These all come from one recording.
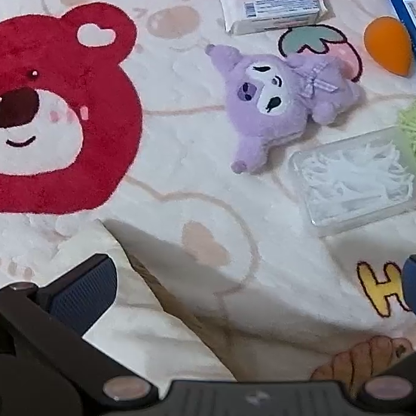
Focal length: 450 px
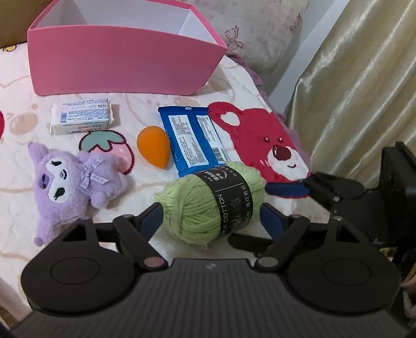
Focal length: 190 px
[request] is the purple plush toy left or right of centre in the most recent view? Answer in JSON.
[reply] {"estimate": "left"}
